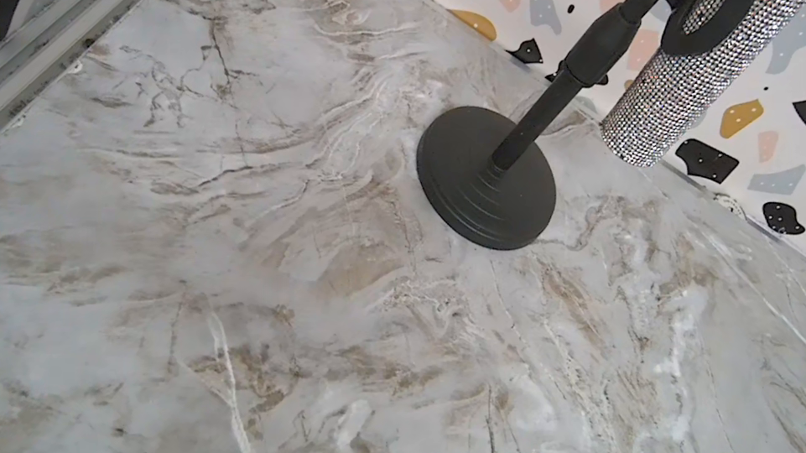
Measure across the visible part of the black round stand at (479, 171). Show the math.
Actual span ~ 11.1 cm
Edge pixels: (432, 124), (540, 232)
Span in the image = sqrt((540 - 432)**2 + (232 - 124)**2) = 153 px
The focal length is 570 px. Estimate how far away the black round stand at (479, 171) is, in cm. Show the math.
Depth = focal length * actual span / span in the image = 570 * 11.1 / 153 = 41.4 cm
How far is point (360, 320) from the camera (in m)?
0.354
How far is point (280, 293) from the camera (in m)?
0.343
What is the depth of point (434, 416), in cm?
34.5
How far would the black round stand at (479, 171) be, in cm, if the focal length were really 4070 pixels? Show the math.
Depth = focal length * actual span / span in the image = 4070 * 11.1 / 153 = 295.3 cm
